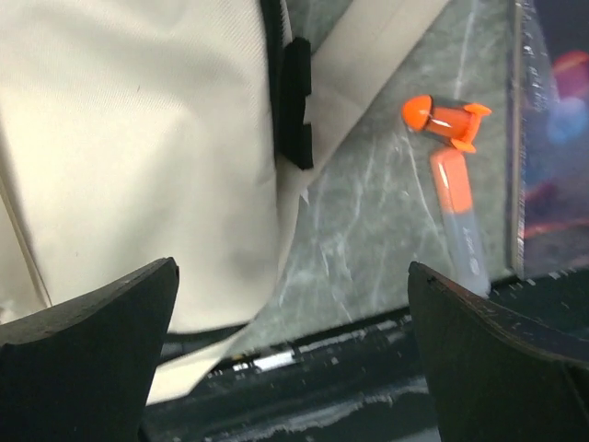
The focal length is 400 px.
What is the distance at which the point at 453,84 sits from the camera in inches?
10.45

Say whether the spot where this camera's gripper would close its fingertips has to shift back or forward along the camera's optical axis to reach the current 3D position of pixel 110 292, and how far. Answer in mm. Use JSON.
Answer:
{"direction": "back", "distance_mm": 42}

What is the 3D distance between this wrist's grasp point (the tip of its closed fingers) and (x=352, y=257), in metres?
0.152

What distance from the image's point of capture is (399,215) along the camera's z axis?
288 mm

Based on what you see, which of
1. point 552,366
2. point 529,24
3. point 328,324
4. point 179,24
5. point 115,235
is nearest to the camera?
point 552,366

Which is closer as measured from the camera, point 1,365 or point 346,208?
point 1,365

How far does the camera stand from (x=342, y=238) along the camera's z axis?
0.950 ft

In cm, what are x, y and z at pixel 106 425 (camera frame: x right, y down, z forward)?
(-4.6, 5.0, 9.8)

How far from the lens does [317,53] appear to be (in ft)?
0.817

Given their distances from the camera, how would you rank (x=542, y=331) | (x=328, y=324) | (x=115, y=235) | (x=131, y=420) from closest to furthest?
(x=542, y=331) → (x=131, y=420) → (x=115, y=235) → (x=328, y=324)

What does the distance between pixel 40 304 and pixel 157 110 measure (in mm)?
156

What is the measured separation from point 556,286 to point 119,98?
34.3 cm

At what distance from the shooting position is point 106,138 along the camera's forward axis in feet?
0.590

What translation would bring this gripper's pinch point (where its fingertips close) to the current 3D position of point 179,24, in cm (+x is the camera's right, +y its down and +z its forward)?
(-4.5, -9.7, 1.0)

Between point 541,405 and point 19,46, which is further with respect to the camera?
point 19,46

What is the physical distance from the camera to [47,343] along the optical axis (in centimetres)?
7.7

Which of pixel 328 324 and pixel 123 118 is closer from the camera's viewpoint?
pixel 123 118

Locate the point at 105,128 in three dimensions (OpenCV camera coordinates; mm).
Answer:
(-84, -41, 178)

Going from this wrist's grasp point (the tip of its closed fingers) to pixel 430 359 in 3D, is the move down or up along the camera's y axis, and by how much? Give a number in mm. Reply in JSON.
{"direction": "down", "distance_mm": 24}

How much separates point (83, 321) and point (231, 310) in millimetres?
139

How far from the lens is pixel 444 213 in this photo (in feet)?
0.925

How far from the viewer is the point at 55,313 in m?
0.093

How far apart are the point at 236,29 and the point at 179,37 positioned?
0.074 ft

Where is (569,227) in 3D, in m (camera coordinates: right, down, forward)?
(0.202, 0.005, 0.283)

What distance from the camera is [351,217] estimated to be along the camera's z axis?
11.24 inches

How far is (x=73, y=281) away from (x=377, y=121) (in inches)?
8.29

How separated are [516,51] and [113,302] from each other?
0.276 meters
